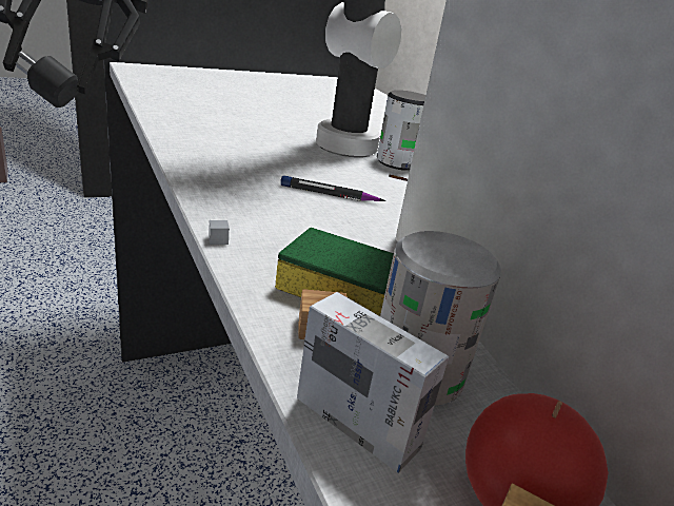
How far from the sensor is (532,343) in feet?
1.328

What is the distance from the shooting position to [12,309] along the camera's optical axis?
176.2 centimetres

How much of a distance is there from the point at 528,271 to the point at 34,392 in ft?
4.838

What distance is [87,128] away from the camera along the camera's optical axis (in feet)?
7.839

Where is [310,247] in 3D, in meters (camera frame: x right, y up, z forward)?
(-0.024, 0.005, 0.499)

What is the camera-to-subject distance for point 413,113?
2.645ft

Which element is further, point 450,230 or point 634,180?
point 450,230

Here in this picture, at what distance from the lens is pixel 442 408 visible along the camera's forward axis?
0.390m

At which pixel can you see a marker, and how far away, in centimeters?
(328, 189), 70.9 centimeters

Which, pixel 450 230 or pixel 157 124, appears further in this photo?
pixel 157 124

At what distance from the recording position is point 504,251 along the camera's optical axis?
43.3cm

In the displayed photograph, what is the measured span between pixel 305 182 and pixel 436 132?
0.229 metres

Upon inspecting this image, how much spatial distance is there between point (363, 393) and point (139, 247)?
4.125 feet

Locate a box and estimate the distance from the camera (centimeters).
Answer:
(370,378), 32.6 centimeters

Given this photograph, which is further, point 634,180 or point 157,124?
point 157,124

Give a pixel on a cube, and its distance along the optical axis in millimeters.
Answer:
[218, 232], 551 millimeters

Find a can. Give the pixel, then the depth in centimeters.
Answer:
(442, 298), 34.1 centimeters

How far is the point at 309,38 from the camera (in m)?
1.379

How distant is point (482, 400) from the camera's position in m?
0.404

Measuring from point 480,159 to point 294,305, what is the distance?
207 mm

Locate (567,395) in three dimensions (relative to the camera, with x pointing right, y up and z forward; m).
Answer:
(0.161, -0.100, 0.372)
